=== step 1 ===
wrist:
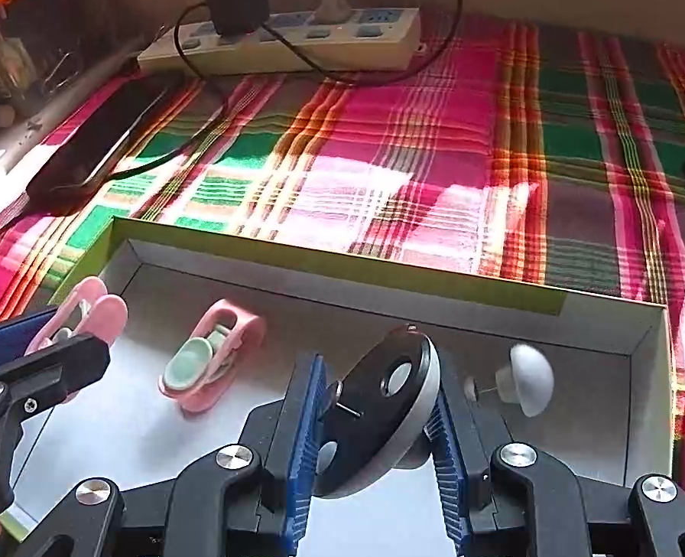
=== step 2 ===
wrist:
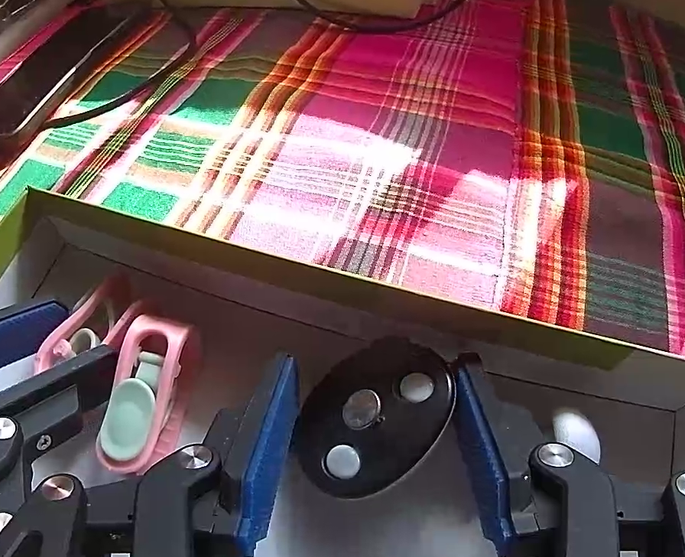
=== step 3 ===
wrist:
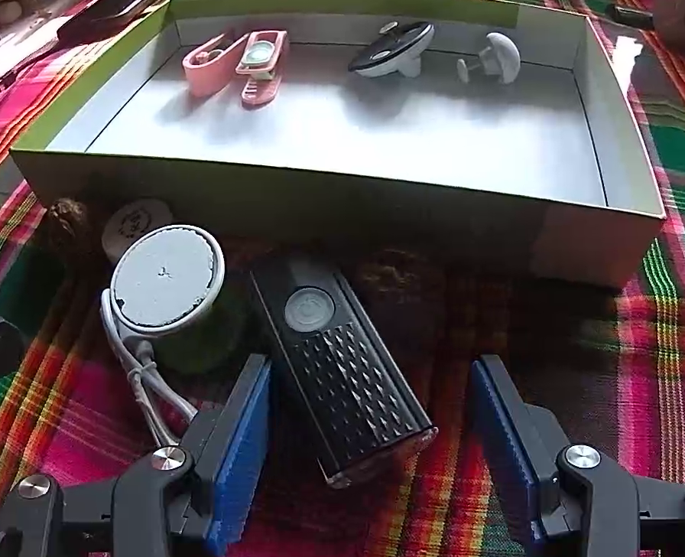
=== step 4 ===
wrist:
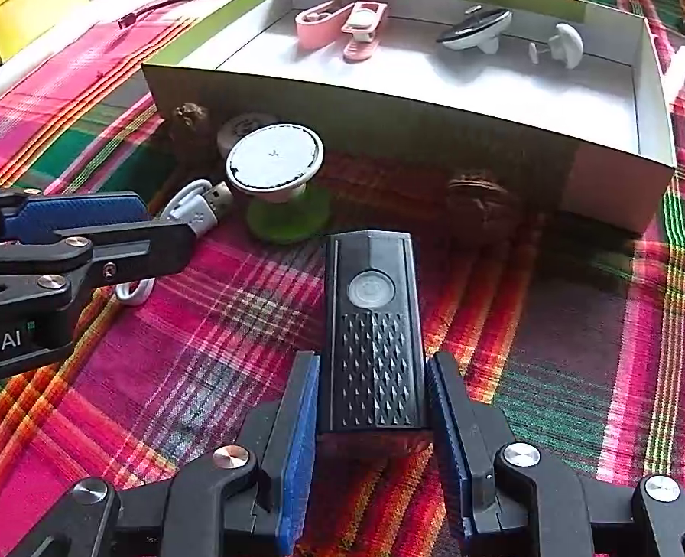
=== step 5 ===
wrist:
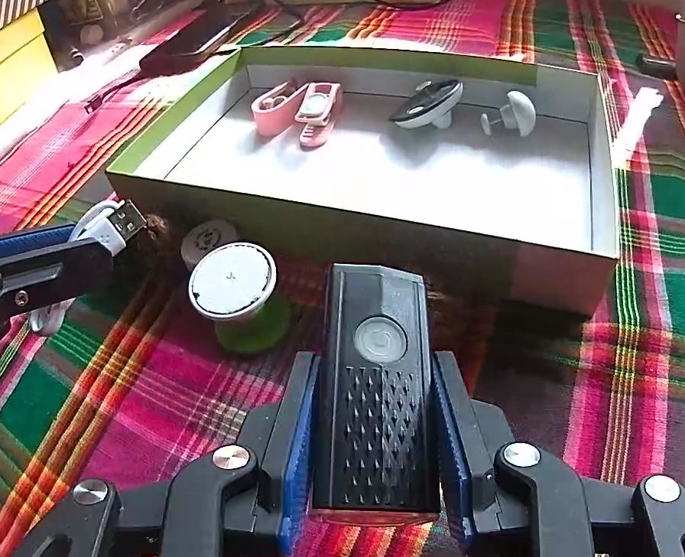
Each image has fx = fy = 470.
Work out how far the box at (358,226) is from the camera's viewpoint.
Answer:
~0.181 m
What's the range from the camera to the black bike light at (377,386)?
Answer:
~0.103 m
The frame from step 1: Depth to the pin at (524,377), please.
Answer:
~0.141 m
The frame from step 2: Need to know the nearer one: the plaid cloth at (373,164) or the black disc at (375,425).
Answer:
the black disc
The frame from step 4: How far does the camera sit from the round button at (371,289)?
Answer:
~0.125 m
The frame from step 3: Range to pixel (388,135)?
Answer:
~0.190 m
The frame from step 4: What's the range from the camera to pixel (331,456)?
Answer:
~0.122 m
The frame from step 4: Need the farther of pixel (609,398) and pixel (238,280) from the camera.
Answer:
pixel (238,280)
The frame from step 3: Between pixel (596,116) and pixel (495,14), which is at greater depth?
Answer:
pixel (495,14)
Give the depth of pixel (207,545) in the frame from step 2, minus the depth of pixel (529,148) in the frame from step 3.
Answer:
-0.113 m
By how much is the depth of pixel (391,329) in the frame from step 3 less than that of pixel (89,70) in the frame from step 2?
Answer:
0.116 m
